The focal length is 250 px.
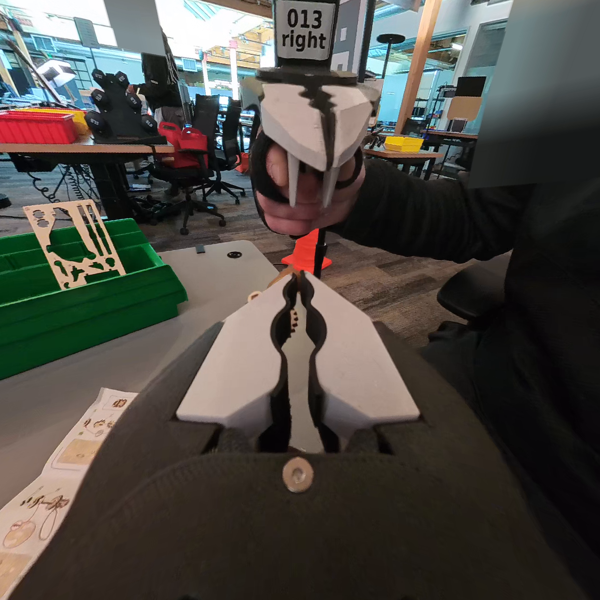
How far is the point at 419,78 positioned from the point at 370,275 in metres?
4.556

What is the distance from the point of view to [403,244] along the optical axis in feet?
1.066

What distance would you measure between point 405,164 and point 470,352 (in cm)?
247.3

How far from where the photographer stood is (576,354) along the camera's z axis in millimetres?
219

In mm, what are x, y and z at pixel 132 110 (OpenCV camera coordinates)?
(-869, -982, 1302)

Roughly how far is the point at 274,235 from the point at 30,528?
7.604ft

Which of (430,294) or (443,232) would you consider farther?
(430,294)

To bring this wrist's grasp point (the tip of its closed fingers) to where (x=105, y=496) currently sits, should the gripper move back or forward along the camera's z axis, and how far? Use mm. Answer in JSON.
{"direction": "back", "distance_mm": 102}

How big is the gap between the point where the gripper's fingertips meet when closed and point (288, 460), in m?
0.111

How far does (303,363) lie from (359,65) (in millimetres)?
614

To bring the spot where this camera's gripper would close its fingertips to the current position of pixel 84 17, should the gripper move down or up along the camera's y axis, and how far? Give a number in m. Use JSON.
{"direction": "up", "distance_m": 4.288}

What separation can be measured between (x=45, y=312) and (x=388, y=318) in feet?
4.876

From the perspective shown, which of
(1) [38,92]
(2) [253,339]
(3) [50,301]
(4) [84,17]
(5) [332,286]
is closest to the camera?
(2) [253,339]

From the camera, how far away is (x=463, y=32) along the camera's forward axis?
451.6 centimetres

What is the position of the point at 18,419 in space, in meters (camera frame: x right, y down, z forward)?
(-0.300, 0.128, 0.268)

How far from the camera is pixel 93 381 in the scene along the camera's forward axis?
310 millimetres

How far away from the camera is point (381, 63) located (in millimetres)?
4636

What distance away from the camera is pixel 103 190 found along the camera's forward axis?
1.349 m

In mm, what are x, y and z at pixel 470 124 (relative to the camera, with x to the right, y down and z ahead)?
(2532, -2616, 3746)

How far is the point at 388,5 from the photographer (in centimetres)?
452.5

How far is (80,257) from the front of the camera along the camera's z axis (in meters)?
0.441

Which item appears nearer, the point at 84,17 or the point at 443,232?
the point at 443,232

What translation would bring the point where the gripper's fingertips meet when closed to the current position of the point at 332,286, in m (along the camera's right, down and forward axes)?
(0.226, -0.082, 1.608)

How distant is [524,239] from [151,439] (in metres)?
0.366

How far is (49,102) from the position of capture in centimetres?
225.9

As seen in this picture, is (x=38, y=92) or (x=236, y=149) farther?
(x=38, y=92)

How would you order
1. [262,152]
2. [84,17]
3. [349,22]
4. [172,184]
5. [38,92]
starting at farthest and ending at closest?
[38,92]
[84,17]
[172,184]
[349,22]
[262,152]
